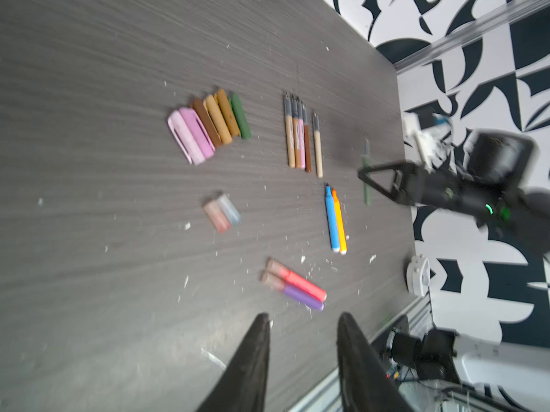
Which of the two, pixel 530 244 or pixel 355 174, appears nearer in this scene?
pixel 530 244

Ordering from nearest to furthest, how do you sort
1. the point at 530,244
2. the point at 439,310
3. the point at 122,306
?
the point at 122,306 → the point at 530,244 → the point at 439,310

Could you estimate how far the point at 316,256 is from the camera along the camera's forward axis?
16.28 inches

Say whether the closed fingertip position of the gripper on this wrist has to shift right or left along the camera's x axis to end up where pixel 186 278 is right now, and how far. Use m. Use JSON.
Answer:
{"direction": "left", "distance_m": 0.109}

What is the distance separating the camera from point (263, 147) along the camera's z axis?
35.9 cm

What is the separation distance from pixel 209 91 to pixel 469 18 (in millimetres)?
789

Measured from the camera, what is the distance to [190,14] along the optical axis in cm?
30.3

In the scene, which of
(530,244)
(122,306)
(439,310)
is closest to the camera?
(122,306)

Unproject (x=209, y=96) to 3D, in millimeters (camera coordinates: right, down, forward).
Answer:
(-81, -130, 298)

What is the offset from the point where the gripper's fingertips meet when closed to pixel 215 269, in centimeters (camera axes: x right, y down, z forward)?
(-8.3, 2.5, 20.3)

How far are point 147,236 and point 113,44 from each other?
7.34 inches

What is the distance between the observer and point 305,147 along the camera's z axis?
0.407 m

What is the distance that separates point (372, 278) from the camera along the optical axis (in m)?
0.526

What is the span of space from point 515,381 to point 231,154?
0.564 m

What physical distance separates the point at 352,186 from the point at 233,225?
30.6 centimetres

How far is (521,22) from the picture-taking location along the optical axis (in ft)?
1.733

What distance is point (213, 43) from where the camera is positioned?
0.320m

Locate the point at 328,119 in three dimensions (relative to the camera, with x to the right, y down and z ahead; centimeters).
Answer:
(11.4, -17.0, 47.0)

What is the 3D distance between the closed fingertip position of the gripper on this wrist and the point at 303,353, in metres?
0.333

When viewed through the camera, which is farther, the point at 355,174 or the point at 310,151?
the point at 355,174

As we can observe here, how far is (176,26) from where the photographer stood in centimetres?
29.1

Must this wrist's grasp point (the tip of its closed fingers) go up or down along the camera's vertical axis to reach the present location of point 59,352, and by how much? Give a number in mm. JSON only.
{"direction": "down", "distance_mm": 64}

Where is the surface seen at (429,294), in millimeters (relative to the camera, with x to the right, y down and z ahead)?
(531, 284, 744)

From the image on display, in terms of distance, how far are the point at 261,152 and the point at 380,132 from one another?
43.2 cm

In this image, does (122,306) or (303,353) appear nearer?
(122,306)

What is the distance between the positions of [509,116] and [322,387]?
0.788m

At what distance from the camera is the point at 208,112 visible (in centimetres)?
29.9
